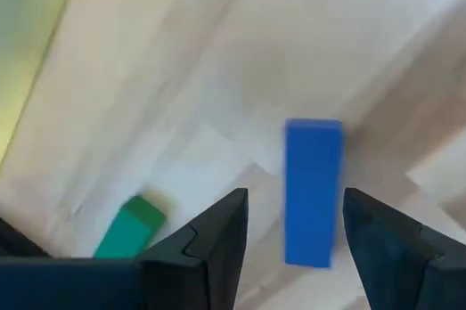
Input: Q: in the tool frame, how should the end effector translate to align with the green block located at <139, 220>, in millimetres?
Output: left 83 mm and down 34 mm
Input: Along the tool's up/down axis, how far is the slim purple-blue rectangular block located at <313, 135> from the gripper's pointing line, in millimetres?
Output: up 22 mm
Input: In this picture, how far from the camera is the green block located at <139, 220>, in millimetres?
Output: about 158 mm
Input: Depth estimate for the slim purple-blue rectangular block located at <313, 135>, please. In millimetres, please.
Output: about 114 mm
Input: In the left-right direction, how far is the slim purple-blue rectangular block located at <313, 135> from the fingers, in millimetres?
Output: right 6 mm
